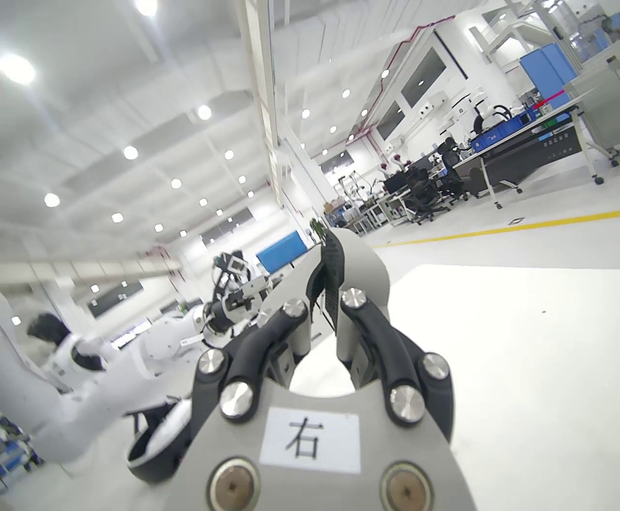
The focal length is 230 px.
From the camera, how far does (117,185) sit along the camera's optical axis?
4137 mm

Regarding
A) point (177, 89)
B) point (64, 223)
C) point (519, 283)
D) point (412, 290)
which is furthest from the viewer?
point (64, 223)

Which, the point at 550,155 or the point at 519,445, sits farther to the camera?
the point at 550,155

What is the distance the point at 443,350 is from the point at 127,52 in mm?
4317

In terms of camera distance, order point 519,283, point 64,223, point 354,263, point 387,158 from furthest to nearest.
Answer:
point 387,158
point 64,223
point 519,283
point 354,263

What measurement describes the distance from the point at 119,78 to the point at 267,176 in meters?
4.45

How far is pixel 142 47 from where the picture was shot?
275.0 centimetres

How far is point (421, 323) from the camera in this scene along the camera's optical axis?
44.1 centimetres

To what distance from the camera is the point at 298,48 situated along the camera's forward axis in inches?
153.55

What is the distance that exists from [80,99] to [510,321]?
4606 millimetres

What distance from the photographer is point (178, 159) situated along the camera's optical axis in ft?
15.01

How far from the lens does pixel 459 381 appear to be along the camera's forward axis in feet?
0.92

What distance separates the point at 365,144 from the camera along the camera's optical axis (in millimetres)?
7317

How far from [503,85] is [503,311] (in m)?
7.52

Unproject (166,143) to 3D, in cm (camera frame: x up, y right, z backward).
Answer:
(180.7, -266.7, -412.2)

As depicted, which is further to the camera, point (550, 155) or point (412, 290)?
point (550, 155)

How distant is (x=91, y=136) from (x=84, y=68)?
1006mm

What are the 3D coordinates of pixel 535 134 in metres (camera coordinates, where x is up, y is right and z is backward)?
(1.072, 2.230, -2.172)

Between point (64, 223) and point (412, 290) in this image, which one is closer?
point (412, 290)

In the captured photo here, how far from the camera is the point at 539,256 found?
4.954 ft

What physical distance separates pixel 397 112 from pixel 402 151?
46.59 inches

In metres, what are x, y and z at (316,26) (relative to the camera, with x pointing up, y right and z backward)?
(3.615, 0.072, -3.737)

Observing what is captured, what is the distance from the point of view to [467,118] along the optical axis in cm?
357.8
